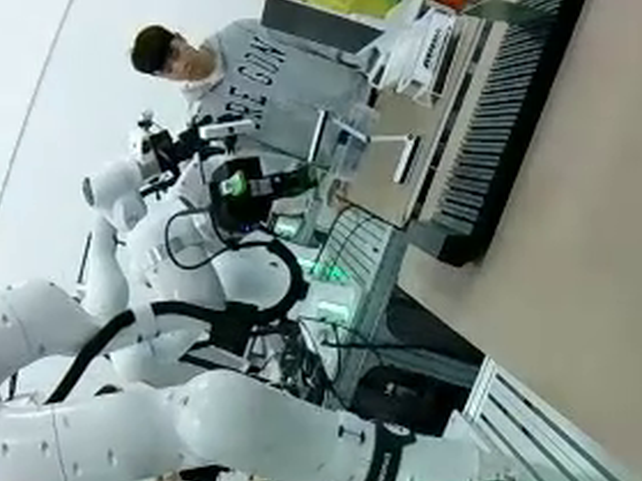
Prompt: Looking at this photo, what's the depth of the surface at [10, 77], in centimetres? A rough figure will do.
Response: The camera is 502 cm from the surface at [10, 77].

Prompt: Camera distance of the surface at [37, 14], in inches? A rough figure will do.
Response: Depth: 196 in.

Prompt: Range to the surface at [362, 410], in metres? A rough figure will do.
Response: That's 2.23 m.

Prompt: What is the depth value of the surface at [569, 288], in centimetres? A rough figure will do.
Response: The surface at [569, 288] sits about 65 cm away.

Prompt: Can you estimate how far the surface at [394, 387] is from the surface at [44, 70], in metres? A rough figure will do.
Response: About 3.67 m apart.

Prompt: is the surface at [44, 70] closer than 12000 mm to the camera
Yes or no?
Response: Yes

